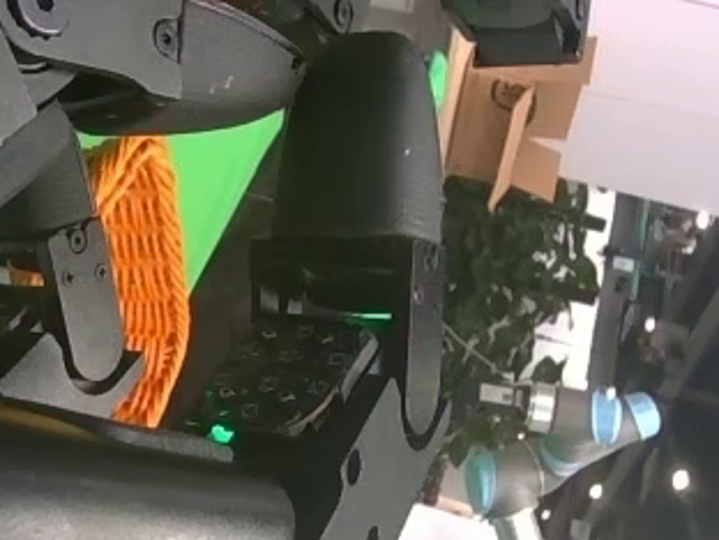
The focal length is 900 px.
Q: How far off is the surface at (574, 236) from whoever took this picture?
A: Estimated at 4.62m.
Q: I'm wondering how far the surface at (508, 118) is from the surface at (215, 139).
A: I'd say 1.71m.
Q: If I drew a straight line from the surface at (487, 511) to the surface at (685, 345), how long would it be?
A: Around 4.09m.
Q: What is the depth value of the surface at (487, 511)?
A: The depth is 1.65m.
Q: How far from the camera would you say the surface at (215, 139) is?
A: 0.71m from the camera.
Q: i need the depth for the surface at (685, 345)
A: 5.38m or so.
